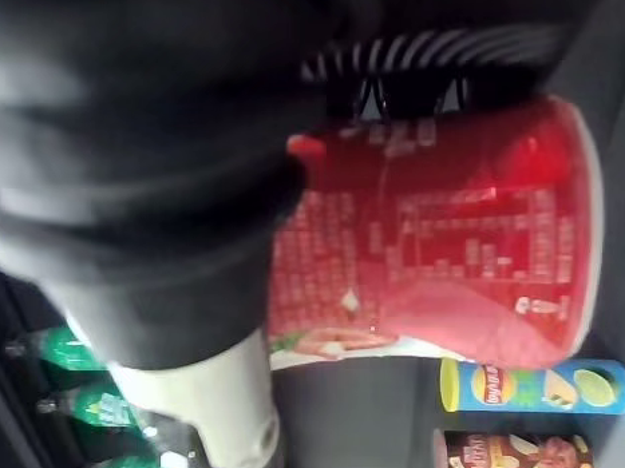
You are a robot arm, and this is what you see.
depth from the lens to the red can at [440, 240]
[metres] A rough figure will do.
0.08 m.
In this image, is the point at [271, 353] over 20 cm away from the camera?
No.
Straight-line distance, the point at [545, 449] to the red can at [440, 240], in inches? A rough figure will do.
21 in.
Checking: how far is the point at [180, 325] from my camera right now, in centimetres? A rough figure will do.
7 cm.
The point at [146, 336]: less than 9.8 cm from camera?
Yes.
